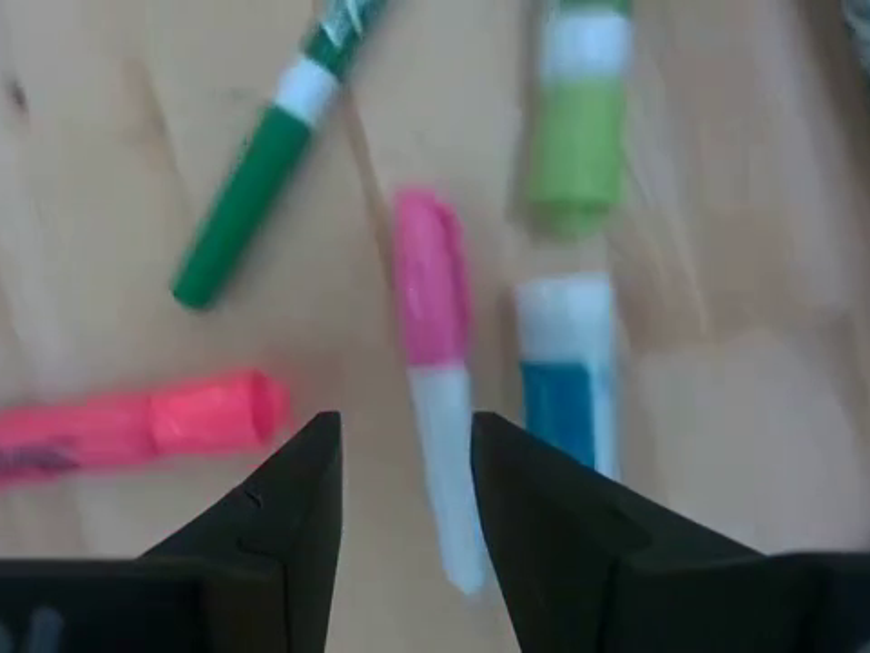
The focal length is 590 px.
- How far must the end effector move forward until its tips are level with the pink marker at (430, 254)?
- 2.1cm
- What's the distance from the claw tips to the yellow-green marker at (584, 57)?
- 7.6cm
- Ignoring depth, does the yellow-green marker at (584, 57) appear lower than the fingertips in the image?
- no
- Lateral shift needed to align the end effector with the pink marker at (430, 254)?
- 0.6cm to the right
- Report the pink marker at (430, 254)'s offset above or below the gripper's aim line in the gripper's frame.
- 2.8cm up
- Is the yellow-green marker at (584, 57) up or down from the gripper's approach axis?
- up
